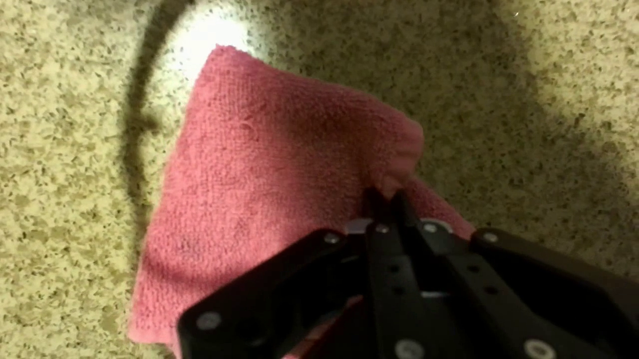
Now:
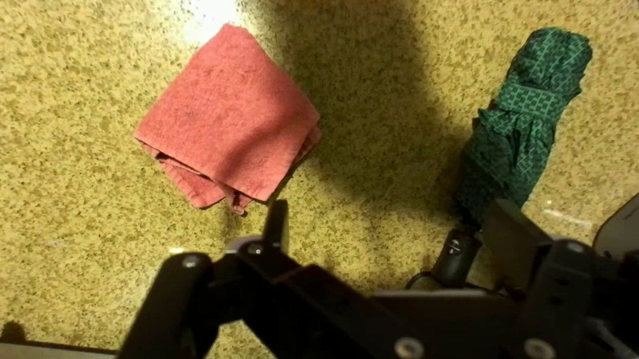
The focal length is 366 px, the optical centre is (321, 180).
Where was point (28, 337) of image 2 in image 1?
out of view
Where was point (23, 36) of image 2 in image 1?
out of view
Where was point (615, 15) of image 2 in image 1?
out of view
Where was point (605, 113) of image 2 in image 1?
out of view
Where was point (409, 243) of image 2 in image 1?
out of view
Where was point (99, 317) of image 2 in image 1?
out of view
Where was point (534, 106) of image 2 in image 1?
out of view
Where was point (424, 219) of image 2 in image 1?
out of view
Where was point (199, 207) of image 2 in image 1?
out of view
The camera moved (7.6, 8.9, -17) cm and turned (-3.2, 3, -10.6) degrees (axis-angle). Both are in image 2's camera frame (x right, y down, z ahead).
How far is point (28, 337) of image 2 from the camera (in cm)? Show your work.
Same point in image 1: out of view, so can't triangulate
Depth by eye: about 38.0 cm
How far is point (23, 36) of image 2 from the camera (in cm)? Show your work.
Same point in image 1: out of view, so can't triangulate
Depth by eye: about 34.0 cm
